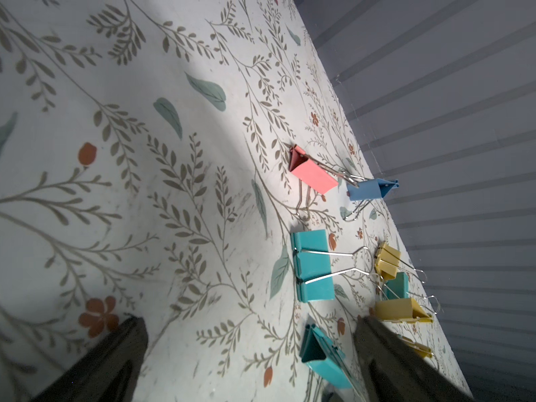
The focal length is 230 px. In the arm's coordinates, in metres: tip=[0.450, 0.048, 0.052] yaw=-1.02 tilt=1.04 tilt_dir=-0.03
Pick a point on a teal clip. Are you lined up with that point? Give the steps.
Teal clip: pixel (322, 354)
Spot straight below the gripper: (202, 319)
Error right in the image ≈ 0.097 m
Error up in the image ≈ -0.029 m
Image right, in the arm's axes = (cos(yaw), sin(yaw)) = (cos(-1.02), sin(-1.02)) = (0.523, -0.852)
Image up, in the arm's axes = (-sin(yaw), cos(yaw)) = (0.852, 0.523)
Move = error right · image right + error up · image up = 0.097 · (0.523, -0.852) + (-0.029) · (0.852, 0.523) = (0.026, -0.098) m
New position = tip + move = (0.450, 0.048) + (0.026, -0.098) = (0.476, -0.050) m
Distance to move = √(0.026² + (-0.098)²) = 0.101 m
Lined up (within 0.02 m)? 0.101 ≥ 0.02, so no
